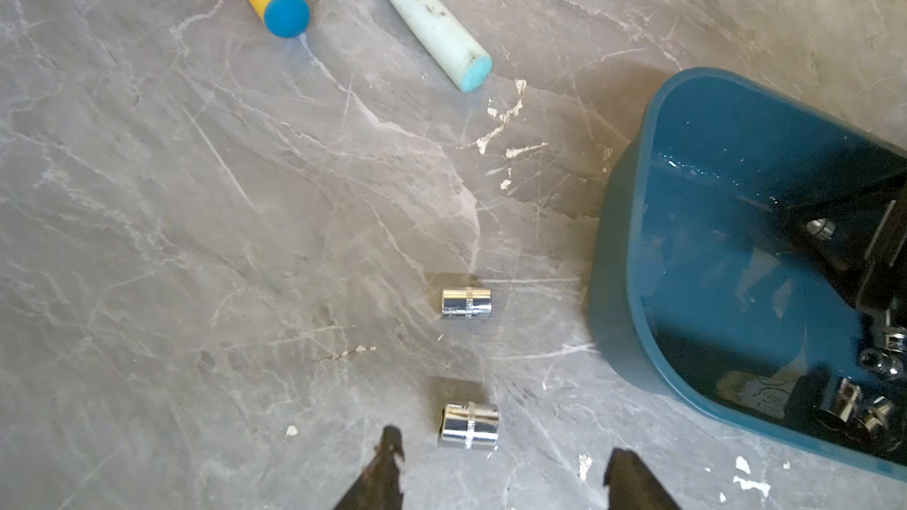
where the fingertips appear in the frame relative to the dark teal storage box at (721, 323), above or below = below
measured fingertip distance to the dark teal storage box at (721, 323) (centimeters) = 19.0
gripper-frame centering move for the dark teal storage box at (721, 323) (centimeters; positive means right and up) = (13.3, -5.1)
